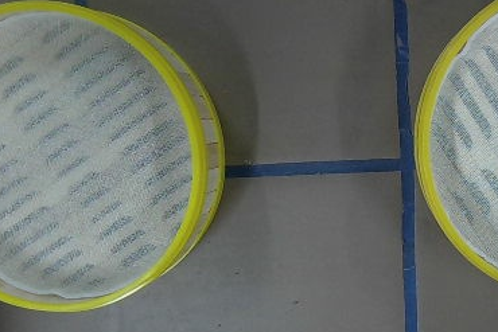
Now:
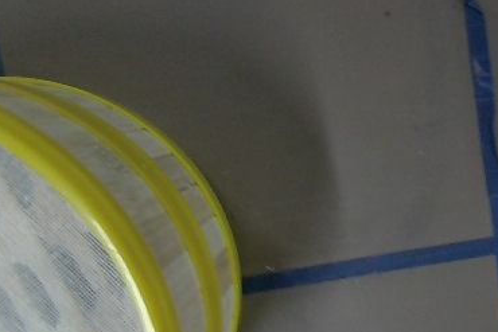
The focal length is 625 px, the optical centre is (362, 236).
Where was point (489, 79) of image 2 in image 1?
[406, 49]
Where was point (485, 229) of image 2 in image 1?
[395, 152]
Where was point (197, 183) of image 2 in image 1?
[203, 94]
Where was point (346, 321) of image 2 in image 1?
[294, 205]
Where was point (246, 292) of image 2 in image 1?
[228, 176]
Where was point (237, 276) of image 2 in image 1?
[222, 164]
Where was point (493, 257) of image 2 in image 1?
[398, 172]
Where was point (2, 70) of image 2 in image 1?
[85, 5]
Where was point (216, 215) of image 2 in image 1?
[213, 117]
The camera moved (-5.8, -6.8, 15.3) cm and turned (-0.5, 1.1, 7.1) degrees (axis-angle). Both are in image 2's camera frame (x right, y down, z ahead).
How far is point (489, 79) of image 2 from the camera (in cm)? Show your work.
Match in image 1: (406, 49)
Lens distortion: small
Corrected for the turn = (406, 49) rotated by (0.5, -1.1, -7.1) degrees = (370, 40)
Parallax in x = 370 - 489 = -119 px
Pixels from centre = 370 - 362 = 8 px
Depth = (focal length × move right - pixels from centre × move ahead) / parallax = (625 × (-5.8) - 8 × 15.3) / (-119) = (-3625 - 122.4) / (-119) = -3747.4 / (-119) = 31.5 cm
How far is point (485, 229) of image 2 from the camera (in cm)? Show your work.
Match in image 1: (395, 152)
Lens distortion: small
Corrected for the turn = (395, 152) rotated by (0.5, -1.1, -7.1) degrees = (372, 144)
Parallax in x = 372 - 485 = -113 px
Pixels from centre = 372 - 362 = 10 px
Depth = (focal length × move right - pixels from centre × move ahead) / parallax = (625 × (-5.8) - 10 × 15.3) / (-113) = (-3625 - 153) / (-113) = -3778 / (-113) = 33.4 cm
